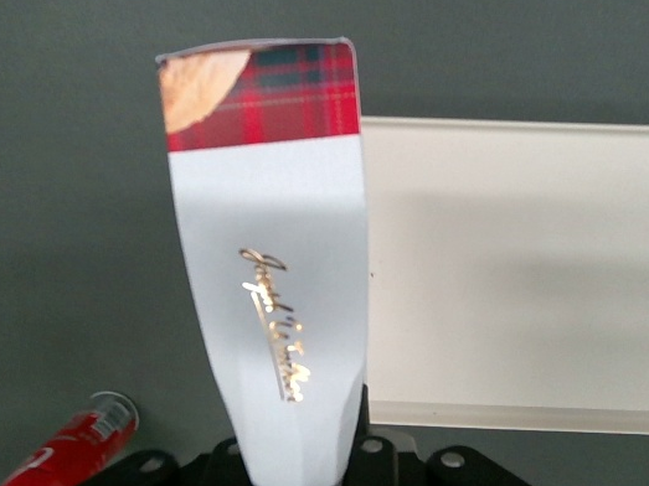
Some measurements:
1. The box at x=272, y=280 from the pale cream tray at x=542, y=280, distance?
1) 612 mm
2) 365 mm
2
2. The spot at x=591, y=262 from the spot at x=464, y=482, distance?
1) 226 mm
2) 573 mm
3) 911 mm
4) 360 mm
4
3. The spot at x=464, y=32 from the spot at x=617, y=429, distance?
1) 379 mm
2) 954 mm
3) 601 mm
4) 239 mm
1
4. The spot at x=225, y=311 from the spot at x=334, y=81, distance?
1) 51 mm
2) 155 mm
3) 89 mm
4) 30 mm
1
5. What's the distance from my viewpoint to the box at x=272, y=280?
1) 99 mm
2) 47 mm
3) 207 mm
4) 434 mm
1
